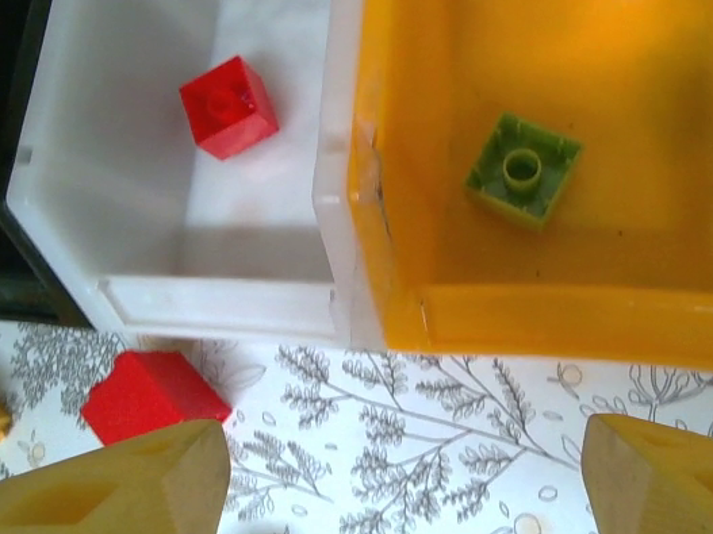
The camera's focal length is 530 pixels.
<question>Going by the picture, should the red lego at (x=227, y=106) be shifted left or right to make it less off-centre?</question>
<answer>right</answer>
<question>Suppose the picture is shown in a mirror. Does the orange-yellow plastic bin at (x=655, y=38) then appear on the left?</question>
<answer>yes</answer>
